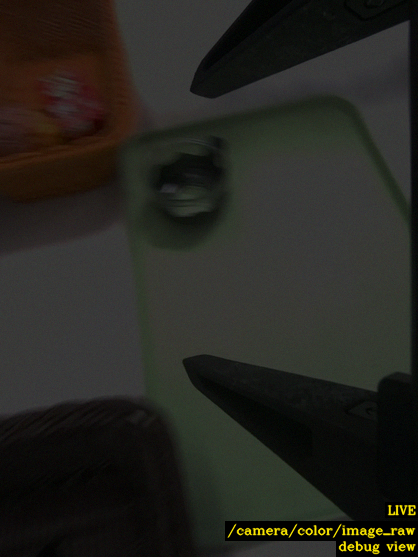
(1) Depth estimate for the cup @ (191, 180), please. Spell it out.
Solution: fourteen inches
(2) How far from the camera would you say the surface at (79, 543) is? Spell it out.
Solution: eleven inches
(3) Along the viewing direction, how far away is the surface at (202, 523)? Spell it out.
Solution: eleven inches
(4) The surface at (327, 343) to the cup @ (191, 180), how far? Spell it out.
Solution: seven inches
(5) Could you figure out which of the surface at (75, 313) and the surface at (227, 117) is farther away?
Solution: the surface at (227, 117)
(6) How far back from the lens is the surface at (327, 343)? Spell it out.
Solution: twelve inches
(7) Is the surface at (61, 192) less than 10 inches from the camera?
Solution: no
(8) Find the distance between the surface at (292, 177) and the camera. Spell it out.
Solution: fifteen inches
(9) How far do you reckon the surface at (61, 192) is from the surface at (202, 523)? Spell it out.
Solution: thirteen inches
